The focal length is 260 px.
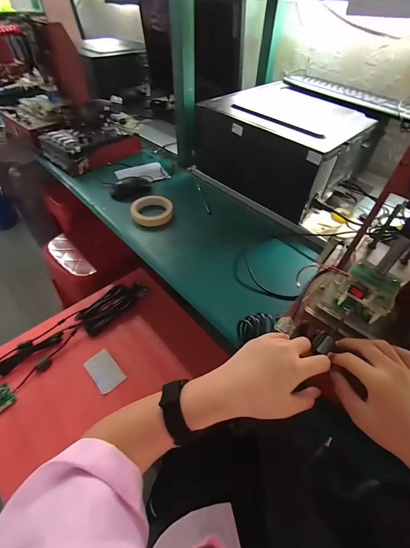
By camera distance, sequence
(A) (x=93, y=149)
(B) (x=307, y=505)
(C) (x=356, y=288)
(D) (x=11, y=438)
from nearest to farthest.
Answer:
(C) (x=356, y=288)
(D) (x=11, y=438)
(B) (x=307, y=505)
(A) (x=93, y=149)

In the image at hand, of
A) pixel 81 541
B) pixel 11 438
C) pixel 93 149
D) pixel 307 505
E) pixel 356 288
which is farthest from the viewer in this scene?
pixel 93 149

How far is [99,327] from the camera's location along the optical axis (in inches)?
27.90

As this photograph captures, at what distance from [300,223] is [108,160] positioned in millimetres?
612

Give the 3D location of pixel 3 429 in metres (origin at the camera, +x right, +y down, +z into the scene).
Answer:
(-0.399, 0.306, 0.547)

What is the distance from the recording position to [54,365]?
646 millimetres

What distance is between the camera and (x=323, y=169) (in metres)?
0.518

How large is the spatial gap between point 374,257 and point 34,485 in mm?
495

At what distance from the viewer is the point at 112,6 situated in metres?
1.168

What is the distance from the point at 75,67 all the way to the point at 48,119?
18.2cm

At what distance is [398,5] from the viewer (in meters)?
0.316

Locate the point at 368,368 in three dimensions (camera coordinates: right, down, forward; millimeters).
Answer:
(182, 103, 288)

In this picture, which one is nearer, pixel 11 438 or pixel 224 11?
pixel 11 438

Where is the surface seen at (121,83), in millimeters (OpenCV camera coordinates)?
(-339, -784, 1040)

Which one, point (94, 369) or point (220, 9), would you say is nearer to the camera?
point (94, 369)

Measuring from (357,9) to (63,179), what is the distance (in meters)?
0.763

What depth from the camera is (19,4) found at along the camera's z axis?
1.656 metres

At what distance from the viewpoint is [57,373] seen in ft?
2.088

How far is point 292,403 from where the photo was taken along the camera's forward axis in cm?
27.9

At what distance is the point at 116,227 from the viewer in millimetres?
628

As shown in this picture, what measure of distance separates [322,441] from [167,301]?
1.707 feet

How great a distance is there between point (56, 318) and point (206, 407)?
601 millimetres
